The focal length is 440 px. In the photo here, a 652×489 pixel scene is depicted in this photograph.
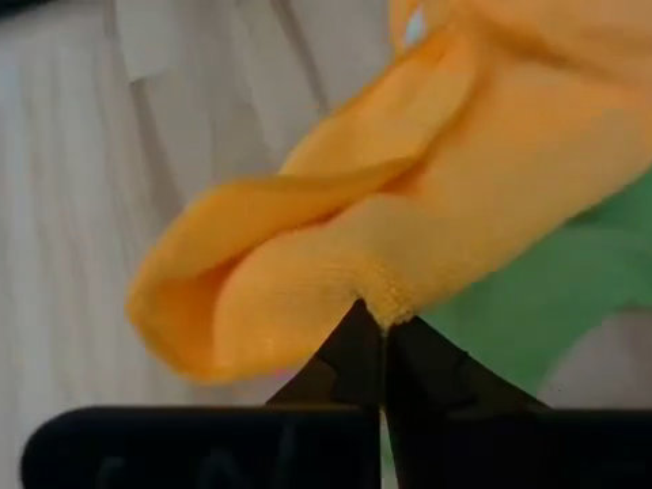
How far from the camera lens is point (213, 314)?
15.9 centimetres

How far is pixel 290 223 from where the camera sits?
169mm

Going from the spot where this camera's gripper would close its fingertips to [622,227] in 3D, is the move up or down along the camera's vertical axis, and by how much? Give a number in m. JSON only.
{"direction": "up", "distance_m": 0.030}

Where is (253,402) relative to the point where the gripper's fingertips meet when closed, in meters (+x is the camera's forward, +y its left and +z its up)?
(0.163, 0.059, -0.078)

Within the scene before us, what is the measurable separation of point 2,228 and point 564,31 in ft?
1.432

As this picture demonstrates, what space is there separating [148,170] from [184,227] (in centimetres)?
20.0

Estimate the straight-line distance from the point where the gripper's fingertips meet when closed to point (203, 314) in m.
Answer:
0.078

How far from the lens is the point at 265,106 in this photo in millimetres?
339

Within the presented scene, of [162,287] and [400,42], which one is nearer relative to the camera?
[162,287]

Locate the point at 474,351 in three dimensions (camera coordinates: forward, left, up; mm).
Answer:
(249, -86, -62)

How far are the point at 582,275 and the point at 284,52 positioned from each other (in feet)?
0.885

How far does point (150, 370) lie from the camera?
0.946ft

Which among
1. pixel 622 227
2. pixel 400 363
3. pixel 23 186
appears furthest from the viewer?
pixel 23 186

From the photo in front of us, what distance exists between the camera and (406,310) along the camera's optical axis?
0.097m

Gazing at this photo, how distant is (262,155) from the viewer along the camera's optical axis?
32.5 cm

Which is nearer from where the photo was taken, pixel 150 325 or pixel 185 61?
pixel 150 325

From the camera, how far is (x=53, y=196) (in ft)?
1.123

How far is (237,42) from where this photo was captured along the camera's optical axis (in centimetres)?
36.2

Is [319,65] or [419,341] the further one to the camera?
[319,65]

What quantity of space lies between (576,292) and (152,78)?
350 millimetres

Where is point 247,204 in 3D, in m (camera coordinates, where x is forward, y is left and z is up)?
(0.166, 0.029, 0.015)

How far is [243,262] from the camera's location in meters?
0.160

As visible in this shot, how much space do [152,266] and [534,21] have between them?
307mm

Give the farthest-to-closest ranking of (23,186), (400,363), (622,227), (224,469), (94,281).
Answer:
1. (23,186)
2. (94,281)
3. (622,227)
4. (400,363)
5. (224,469)

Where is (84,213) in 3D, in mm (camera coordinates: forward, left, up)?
(333, 179, 23)

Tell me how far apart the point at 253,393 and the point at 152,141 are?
0.205 metres

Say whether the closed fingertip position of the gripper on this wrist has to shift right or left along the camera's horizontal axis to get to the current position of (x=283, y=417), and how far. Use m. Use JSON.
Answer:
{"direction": "left", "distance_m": 0.018}
